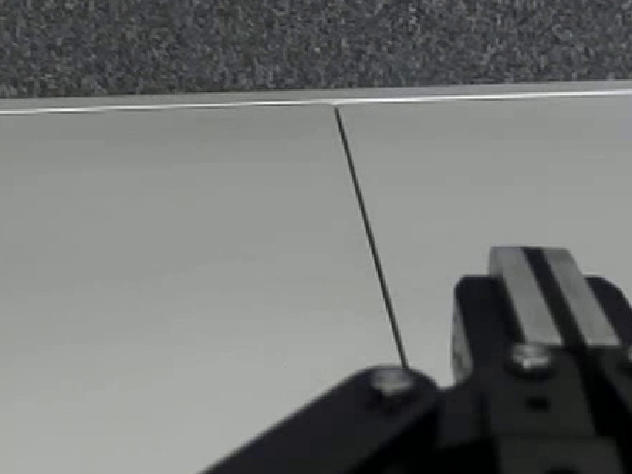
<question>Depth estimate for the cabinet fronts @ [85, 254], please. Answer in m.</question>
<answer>Roughly 1.01 m from the viewpoint.</answer>
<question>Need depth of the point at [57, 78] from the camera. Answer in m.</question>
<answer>The camera is 1.33 m from the point at [57, 78].</answer>
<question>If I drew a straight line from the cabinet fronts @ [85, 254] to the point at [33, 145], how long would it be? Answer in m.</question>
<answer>About 0.29 m.</answer>
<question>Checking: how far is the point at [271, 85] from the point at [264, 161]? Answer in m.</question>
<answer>Around 0.21 m, point to point.</answer>
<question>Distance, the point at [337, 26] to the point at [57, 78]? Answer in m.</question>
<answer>My estimate is 0.39 m.</answer>
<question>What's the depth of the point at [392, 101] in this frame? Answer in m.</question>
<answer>The point at [392, 101] sits about 1.35 m away.</answer>
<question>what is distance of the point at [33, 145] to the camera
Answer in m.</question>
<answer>Looks like 1.23 m.</answer>
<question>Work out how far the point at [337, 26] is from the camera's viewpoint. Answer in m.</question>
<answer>The depth is 1.33 m.</answer>
